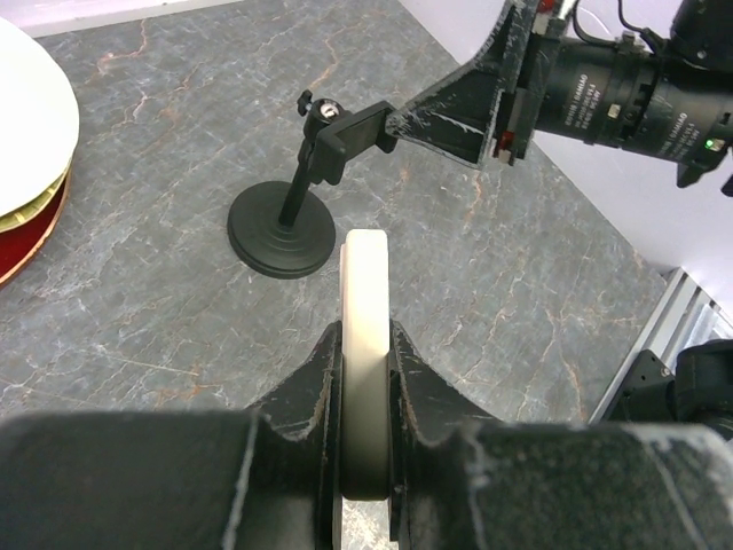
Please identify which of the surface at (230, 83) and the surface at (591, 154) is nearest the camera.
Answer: The surface at (230, 83).
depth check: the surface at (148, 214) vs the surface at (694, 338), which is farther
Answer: The surface at (694, 338).
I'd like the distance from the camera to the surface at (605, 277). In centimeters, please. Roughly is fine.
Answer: ~64 cm.
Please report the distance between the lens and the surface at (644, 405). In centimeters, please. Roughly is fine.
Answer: ~50 cm.
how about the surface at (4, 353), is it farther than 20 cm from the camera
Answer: Yes.
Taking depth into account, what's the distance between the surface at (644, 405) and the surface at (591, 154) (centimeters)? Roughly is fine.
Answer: ~41 cm.
